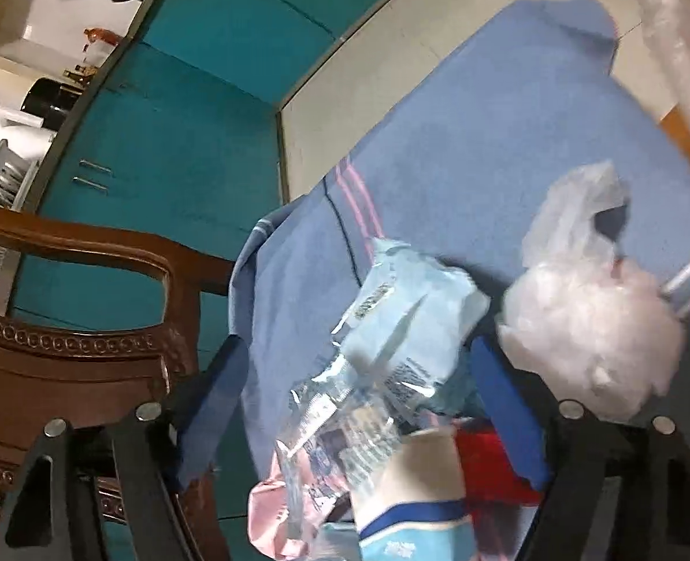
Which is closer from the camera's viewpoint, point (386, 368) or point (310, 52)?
point (386, 368)

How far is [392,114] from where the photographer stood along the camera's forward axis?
271mm

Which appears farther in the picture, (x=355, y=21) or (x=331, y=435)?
(x=355, y=21)

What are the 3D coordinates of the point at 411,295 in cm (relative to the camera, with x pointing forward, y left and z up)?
(13.7, -2.6, -0.6)

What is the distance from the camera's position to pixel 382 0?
1.03 m

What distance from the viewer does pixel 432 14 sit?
87.2 centimetres

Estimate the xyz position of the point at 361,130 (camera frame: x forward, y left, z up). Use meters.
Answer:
(1.001, -0.047, 0.448)

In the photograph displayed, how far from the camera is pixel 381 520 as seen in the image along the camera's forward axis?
0.432 ft

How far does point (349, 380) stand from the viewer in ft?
0.48

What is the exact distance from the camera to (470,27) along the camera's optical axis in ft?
2.48

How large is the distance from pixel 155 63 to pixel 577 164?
4.532 feet

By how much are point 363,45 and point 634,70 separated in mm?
971

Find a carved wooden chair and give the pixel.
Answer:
(47,333)

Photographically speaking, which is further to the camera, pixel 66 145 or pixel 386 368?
pixel 66 145

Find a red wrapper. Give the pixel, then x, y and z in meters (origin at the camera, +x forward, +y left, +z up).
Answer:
(486,467), at (0.127, -0.058, -0.080)

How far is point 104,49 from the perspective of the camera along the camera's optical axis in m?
1.16

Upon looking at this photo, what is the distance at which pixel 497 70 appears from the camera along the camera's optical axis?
199 millimetres

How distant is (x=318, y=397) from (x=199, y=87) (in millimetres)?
1346

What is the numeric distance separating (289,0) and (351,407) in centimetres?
136.6
